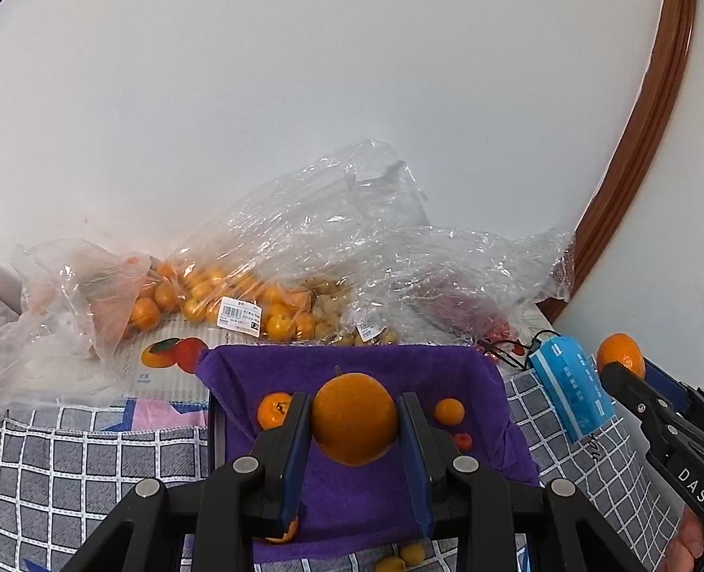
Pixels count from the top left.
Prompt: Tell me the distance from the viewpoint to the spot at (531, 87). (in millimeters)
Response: 364 mm

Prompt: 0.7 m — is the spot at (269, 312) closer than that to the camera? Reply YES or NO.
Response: YES

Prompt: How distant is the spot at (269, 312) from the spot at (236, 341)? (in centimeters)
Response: 5.5 cm

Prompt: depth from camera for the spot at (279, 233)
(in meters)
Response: 0.361 m

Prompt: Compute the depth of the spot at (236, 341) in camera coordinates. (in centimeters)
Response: 37.6 cm

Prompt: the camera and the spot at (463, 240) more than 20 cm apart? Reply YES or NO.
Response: YES

